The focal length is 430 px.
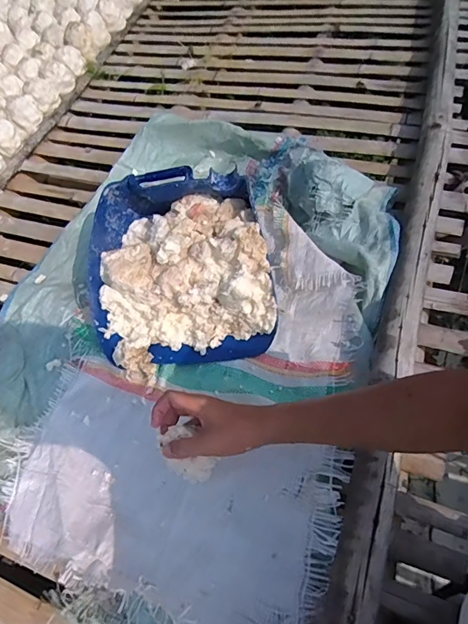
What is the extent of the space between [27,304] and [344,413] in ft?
2.087

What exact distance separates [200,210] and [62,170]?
1.597 ft

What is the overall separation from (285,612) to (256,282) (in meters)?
0.434

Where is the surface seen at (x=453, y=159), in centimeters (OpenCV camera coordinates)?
(43.5, -30.2, 86.2)

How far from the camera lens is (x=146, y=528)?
59.6cm

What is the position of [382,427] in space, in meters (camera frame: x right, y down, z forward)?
(0.154, 0.120, 0.451)

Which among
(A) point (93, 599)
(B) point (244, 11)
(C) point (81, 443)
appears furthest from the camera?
(B) point (244, 11)

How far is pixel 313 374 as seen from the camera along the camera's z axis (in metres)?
0.666

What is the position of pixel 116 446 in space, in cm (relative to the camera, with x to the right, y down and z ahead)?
(-18.1, 20.6, 66.6)

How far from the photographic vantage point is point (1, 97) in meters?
1.121

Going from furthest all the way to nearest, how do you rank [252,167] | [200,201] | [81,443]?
[252,167] → [200,201] → [81,443]

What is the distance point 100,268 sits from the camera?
0.755 m

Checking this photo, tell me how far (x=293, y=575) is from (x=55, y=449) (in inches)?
15.08

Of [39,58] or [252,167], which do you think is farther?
[39,58]

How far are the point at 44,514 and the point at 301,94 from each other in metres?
1.005

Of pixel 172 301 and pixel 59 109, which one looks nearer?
pixel 172 301

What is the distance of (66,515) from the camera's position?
1.950 feet

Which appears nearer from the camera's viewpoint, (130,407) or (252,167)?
(130,407)

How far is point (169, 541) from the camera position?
0.585 metres

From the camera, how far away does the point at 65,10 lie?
4.157ft

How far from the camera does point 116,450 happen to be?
0.663m

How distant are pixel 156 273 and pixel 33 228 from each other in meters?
0.414

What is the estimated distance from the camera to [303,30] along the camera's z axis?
1188 mm
